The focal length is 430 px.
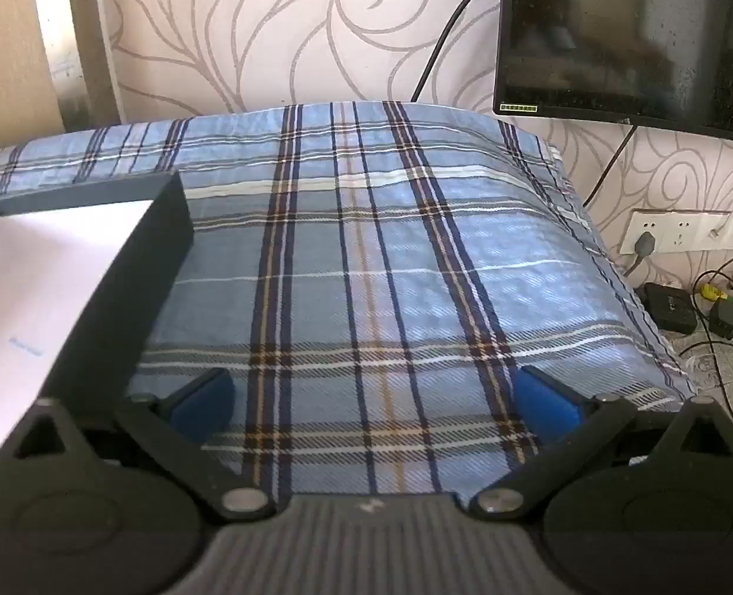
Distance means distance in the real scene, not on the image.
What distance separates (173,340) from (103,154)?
0.825 feet

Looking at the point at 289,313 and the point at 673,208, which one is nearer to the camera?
the point at 289,313

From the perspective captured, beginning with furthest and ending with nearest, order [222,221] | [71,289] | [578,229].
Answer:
[578,229] > [222,221] > [71,289]

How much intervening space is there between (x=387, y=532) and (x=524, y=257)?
7.13 inches

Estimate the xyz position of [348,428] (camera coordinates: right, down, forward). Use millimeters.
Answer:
(-6, 44, 142)

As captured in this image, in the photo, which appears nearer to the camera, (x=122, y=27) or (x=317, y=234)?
(x=317, y=234)

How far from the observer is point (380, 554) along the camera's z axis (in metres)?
0.048

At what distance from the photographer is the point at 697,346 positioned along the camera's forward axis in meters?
0.613

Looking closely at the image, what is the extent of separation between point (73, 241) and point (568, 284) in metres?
0.273

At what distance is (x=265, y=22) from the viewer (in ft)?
1.332

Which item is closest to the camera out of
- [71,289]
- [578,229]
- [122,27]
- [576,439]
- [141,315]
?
[576,439]

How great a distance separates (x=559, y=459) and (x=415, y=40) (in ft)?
1.577

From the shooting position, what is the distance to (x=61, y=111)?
390 millimetres

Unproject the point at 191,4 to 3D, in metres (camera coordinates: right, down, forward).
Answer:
(-0.201, -0.326, 0.380)

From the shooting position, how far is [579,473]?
0.063 m

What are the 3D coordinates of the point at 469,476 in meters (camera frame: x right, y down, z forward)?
(0.032, 0.057, 0.127)

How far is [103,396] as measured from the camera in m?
0.121

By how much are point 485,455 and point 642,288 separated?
0.743 metres

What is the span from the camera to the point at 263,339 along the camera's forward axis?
0.173 meters

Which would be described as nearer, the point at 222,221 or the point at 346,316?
the point at 346,316

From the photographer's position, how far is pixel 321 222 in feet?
0.765

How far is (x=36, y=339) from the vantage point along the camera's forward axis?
167mm

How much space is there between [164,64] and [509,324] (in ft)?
1.597
